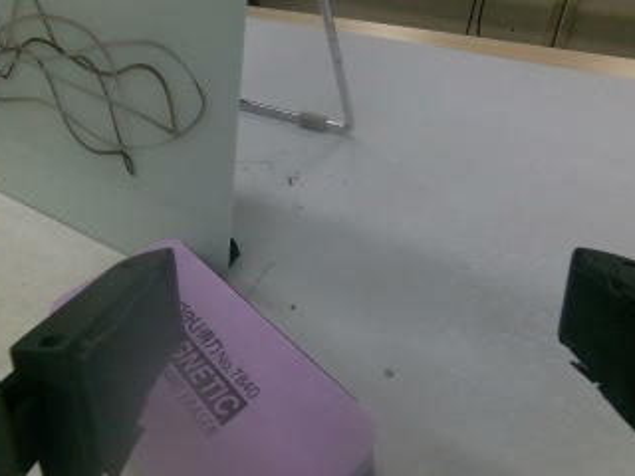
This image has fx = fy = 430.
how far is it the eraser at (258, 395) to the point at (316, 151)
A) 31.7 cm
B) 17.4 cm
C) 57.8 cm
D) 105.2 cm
B
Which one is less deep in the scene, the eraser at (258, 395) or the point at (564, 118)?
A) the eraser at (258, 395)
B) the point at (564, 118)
A
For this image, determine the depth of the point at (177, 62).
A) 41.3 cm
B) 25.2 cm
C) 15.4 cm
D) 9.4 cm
C
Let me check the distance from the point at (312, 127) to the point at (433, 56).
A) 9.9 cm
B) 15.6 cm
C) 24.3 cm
B
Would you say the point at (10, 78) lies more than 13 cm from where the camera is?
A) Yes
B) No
A
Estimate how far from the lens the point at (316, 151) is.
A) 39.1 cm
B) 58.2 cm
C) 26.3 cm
C
